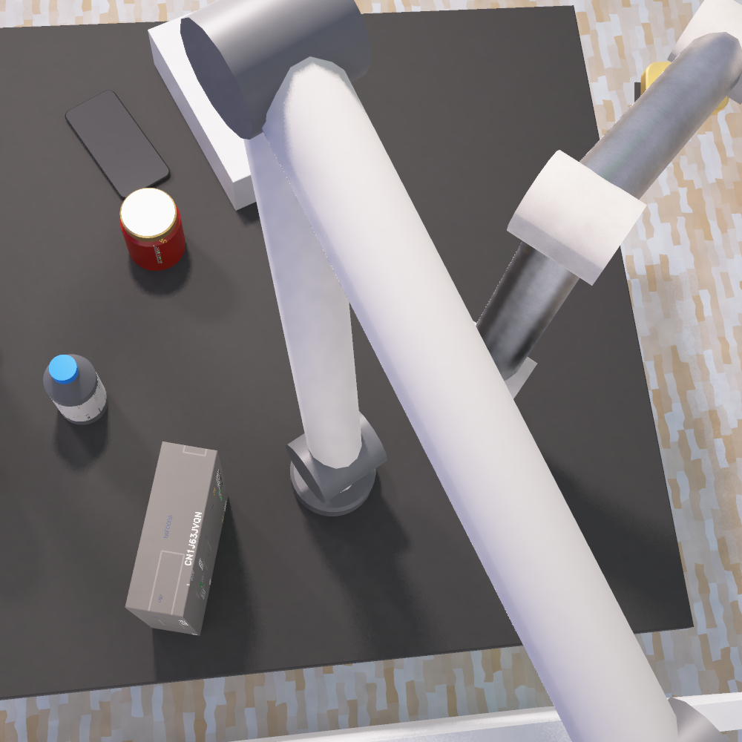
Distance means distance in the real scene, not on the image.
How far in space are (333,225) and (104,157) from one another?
87.5 cm

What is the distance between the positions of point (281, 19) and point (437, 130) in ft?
2.886

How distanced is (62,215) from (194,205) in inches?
6.58

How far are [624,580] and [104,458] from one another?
2.091ft

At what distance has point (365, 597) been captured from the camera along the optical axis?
1243 millimetres

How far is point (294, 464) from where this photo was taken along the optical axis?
3.941 ft

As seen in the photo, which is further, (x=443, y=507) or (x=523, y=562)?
(x=443, y=507)

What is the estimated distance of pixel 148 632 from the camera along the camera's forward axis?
3.977 ft

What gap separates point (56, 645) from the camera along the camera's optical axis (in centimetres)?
120.0

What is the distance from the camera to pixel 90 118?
1.404 metres

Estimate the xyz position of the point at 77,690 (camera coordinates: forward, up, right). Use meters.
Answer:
(1.188, -0.356, -0.327)

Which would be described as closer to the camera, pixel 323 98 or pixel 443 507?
pixel 323 98

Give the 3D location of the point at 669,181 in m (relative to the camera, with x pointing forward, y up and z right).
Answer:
(2.505, 0.446, 0.702)

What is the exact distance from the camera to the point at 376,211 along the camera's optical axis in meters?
0.594

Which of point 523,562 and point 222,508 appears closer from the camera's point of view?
point 523,562

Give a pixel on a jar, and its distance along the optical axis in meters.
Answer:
(152, 228), 1.264 meters

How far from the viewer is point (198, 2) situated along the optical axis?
8.397 feet

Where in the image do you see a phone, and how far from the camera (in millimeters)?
(117, 144), 1395 millimeters

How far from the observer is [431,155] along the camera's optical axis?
56.54 inches
